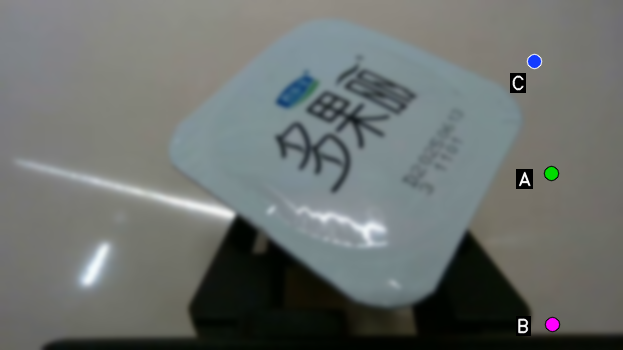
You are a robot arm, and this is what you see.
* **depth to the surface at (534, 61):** 15.2 cm.
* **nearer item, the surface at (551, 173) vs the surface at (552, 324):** The surface at (552, 324).
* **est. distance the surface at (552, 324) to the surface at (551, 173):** 5.8 cm.
